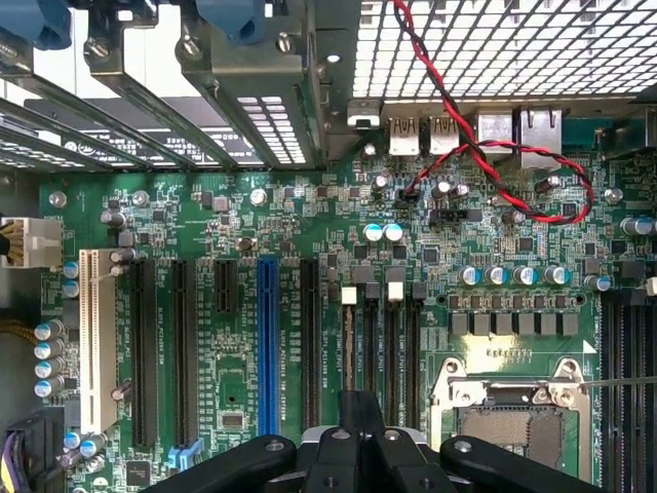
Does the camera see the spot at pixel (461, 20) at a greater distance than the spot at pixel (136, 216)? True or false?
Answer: False.
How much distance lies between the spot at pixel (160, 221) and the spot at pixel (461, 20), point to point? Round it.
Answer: Approximately 16 centimetres.
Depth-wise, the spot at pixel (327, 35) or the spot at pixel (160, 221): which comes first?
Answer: The spot at pixel (327, 35) is closest.
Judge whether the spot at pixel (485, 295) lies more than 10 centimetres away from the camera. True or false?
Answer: True.
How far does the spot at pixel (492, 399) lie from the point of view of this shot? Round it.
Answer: Estimated at 19 centimetres.
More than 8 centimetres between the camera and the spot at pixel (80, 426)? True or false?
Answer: True.
